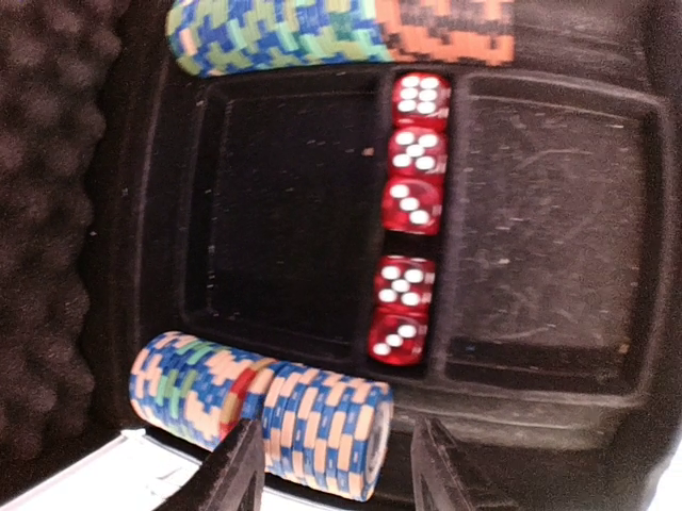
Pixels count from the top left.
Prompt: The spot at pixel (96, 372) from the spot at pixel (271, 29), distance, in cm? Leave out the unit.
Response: 14.3

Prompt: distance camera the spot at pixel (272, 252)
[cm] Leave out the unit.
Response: 13.5

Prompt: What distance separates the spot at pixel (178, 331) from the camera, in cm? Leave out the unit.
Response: 13.0

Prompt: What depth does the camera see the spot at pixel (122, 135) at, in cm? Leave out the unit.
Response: 11.4

